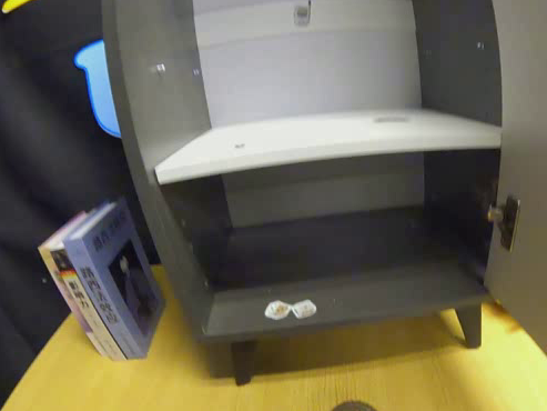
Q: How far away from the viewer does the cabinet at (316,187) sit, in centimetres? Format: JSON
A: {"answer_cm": 62.8}
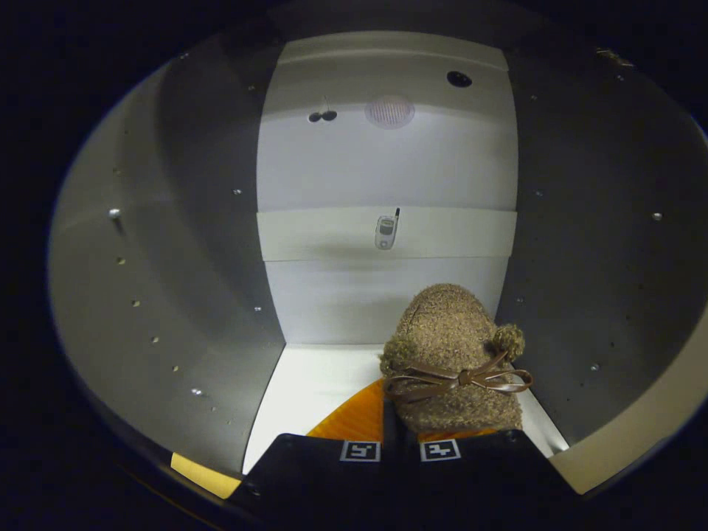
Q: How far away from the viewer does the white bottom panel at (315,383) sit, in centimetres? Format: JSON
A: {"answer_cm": 26.3}
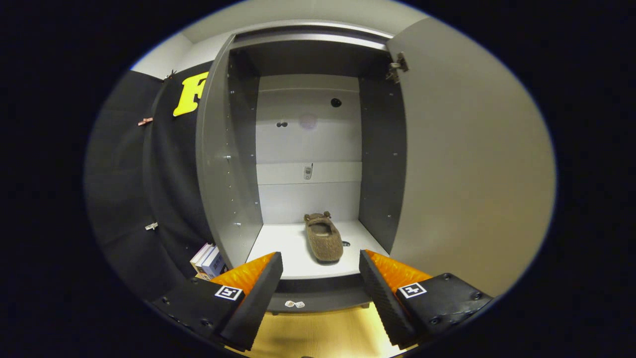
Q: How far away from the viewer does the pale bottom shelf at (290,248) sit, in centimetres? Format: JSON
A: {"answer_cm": 37.9}
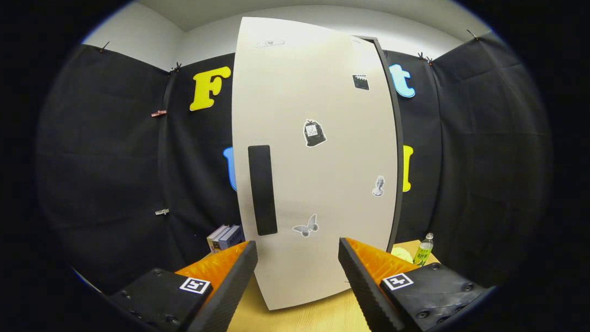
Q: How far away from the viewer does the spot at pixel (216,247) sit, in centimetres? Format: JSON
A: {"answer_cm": 54.9}
